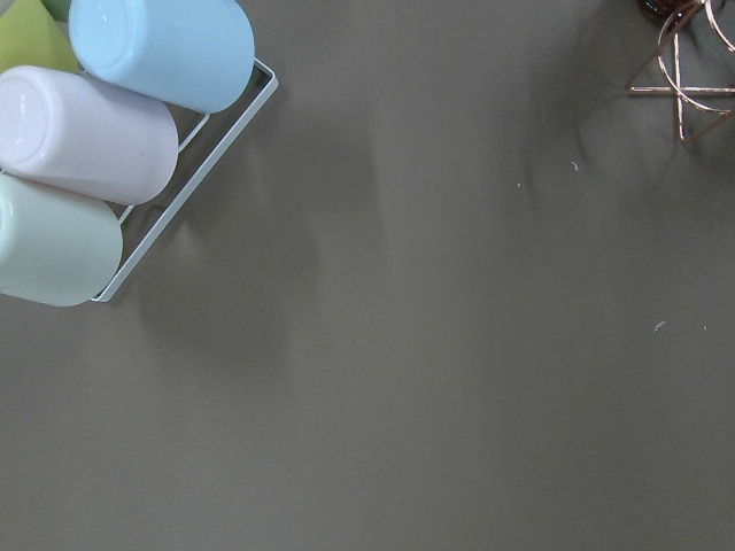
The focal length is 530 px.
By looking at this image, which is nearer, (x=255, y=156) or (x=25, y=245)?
(x=25, y=245)

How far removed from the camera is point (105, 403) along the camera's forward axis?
1.359 ft

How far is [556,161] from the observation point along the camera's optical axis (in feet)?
1.371

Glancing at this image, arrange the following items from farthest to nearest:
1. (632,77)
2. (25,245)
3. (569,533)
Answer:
(632,77), (569,533), (25,245)

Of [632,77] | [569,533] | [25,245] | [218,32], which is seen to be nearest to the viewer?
[25,245]

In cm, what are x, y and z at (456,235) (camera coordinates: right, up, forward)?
(6.9, 3.3, 41.5)

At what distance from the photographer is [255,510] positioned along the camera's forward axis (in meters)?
0.401

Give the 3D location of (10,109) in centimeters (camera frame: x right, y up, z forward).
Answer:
(-18.6, 8.8, 27.7)

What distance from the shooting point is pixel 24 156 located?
0.912ft

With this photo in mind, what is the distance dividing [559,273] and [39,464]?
1.401 ft

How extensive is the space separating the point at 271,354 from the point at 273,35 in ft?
0.853

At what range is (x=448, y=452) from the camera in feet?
1.310

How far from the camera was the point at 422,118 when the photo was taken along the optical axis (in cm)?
42.6

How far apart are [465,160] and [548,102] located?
0.263 feet

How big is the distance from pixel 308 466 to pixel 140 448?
13.0 cm

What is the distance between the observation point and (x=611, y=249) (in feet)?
1.342

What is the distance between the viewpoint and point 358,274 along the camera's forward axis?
0.416 metres

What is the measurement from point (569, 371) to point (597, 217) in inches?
4.73

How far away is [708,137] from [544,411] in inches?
9.80

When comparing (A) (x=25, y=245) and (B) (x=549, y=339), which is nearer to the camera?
(A) (x=25, y=245)

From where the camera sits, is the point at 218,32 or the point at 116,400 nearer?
the point at 218,32

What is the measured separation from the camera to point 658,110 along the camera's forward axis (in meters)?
0.419

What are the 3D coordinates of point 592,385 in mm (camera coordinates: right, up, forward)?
(168, -80, 400)
